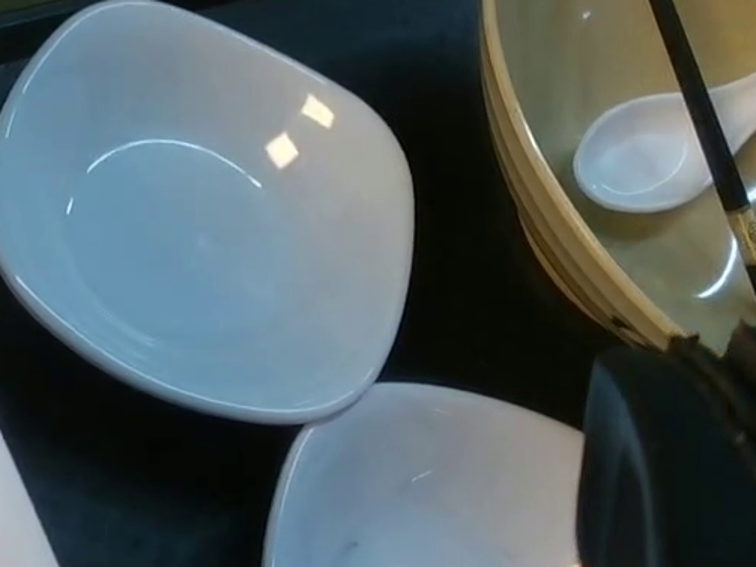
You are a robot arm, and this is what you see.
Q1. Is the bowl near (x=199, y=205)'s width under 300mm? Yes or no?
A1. Yes

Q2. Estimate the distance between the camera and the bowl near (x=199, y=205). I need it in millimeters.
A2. 422

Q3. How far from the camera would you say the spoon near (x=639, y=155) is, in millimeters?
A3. 486

